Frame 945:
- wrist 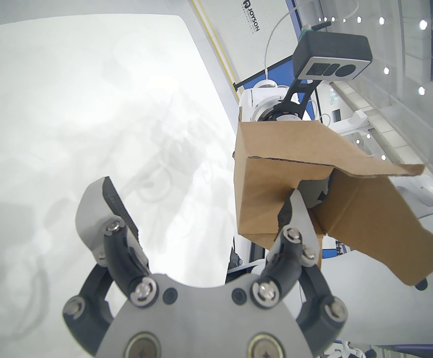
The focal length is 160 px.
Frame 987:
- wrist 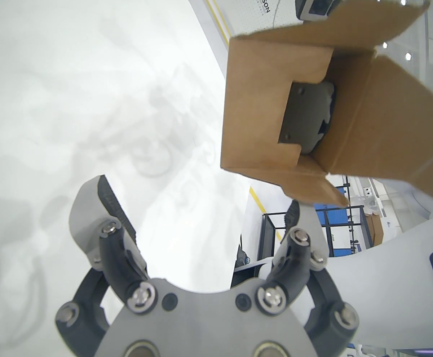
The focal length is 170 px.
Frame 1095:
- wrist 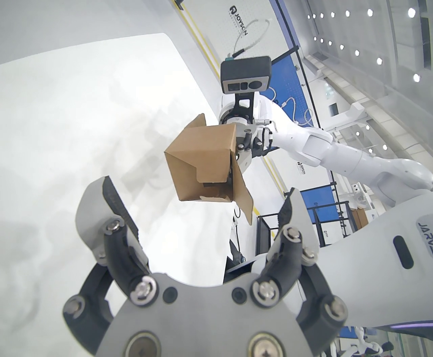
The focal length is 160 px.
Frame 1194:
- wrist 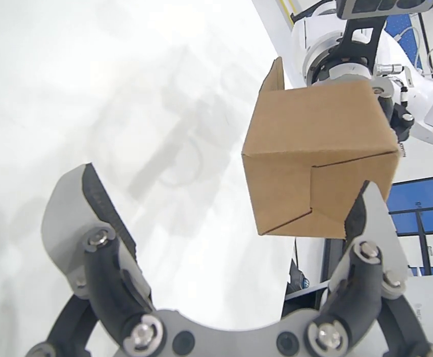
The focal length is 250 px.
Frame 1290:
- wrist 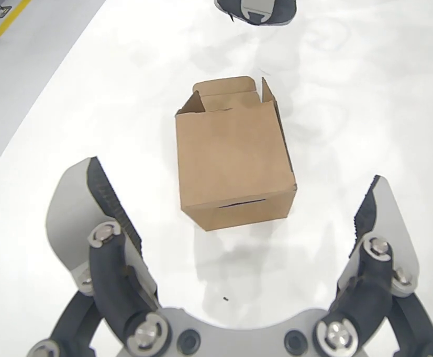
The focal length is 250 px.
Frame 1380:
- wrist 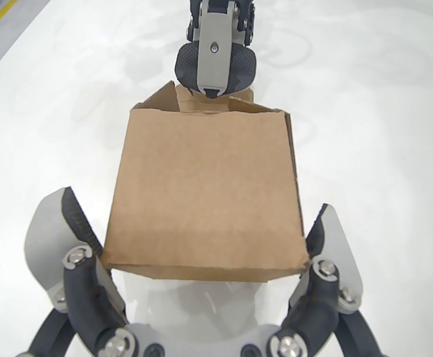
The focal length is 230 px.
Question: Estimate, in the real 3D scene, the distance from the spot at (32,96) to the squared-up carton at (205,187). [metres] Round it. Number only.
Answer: 0.26

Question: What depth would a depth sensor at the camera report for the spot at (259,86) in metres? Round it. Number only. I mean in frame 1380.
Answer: 0.24

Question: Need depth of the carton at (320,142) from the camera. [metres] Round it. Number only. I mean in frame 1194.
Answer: 0.12

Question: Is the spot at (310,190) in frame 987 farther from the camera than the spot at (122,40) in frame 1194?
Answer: nope

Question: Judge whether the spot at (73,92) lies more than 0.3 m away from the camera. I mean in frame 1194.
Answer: nope

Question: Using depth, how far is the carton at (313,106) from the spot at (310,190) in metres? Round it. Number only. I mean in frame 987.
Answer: 0.06

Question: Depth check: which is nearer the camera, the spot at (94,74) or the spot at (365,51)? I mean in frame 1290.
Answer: spot at (365,51)

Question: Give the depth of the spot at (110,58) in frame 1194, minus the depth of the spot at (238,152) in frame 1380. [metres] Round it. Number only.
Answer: 0.15

